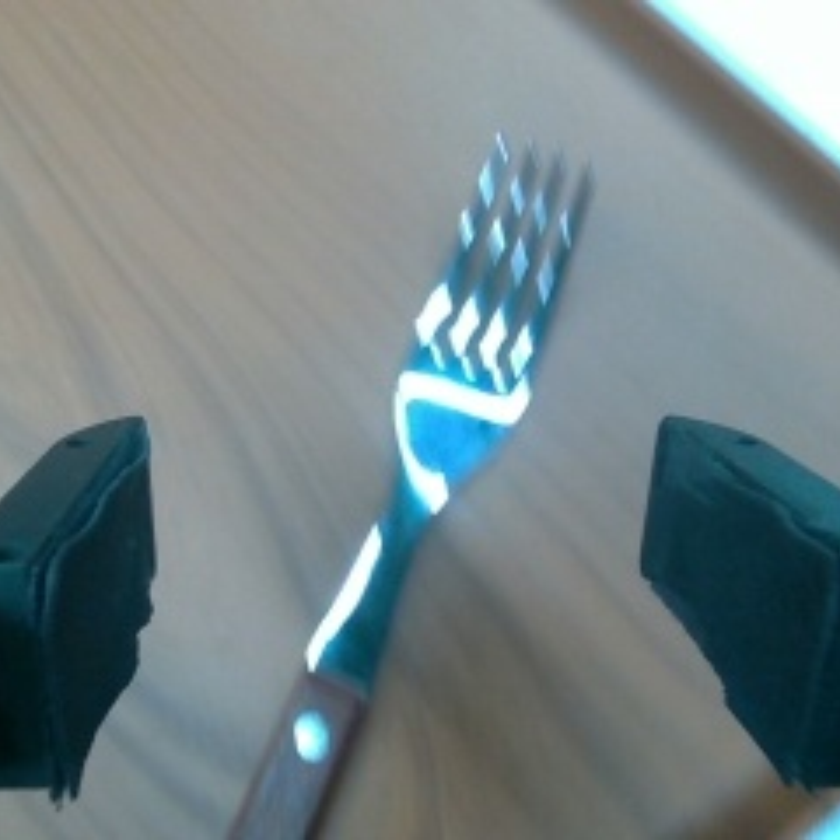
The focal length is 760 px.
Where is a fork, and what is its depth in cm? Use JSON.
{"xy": [463, 390], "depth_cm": 15.7}
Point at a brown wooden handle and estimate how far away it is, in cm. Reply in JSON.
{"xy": [285, 799], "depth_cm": 14.4}
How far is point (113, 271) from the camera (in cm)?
17.2
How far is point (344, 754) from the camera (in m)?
0.145
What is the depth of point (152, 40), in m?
0.183
